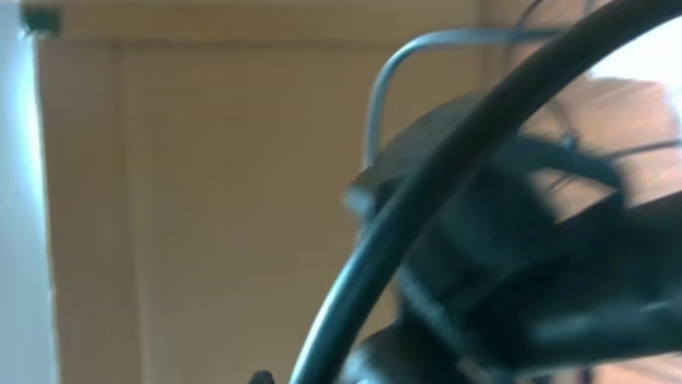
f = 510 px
Prompt: the camera and the spot at (475,50) less than 2000 millimeters apart?
Response: yep

Prompt: the camera and the spot at (304,190) less than 620 millimeters apart?
Response: nope

Prompt: the camera and the spot at (502,188) less than 270 millimeters apart?
Response: yep

Prompt: the camera and the spot at (24,381) less than 1000 millimeters apart?
Response: nope

Prompt: the camera and the spot at (155,337) less than 460 millimeters apart?
Response: nope

Prompt: the camera and the spot at (96,68) less than 400 millimeters apart?
Response: nope

